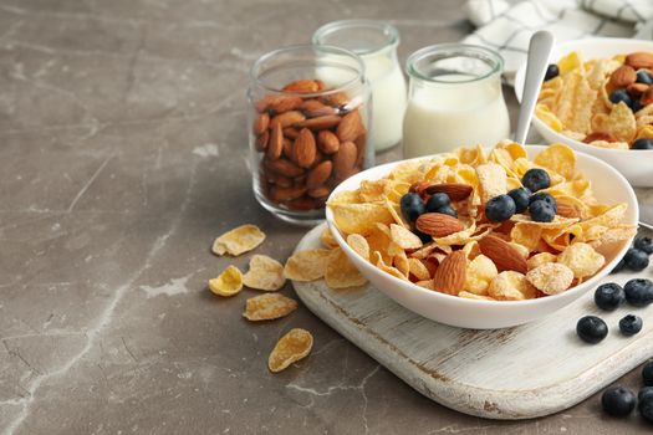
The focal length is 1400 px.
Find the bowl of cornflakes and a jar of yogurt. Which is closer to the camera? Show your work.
Bowl of cornflakes: pixel (485, 231), depth ≈ 69.1 cm
Jar of yogurt: pixel (376, 72), depth ≈ 87.3 cm
Comparison: 69.1 < 87.3
Closer: bowl of cornflakes
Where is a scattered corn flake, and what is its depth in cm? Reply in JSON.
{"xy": [269, 307], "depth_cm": 73.6}
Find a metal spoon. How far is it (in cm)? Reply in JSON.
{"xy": [532, 80], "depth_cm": 80.4}
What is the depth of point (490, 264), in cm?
67.4
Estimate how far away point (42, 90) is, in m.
0.980
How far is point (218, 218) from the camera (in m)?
0.824
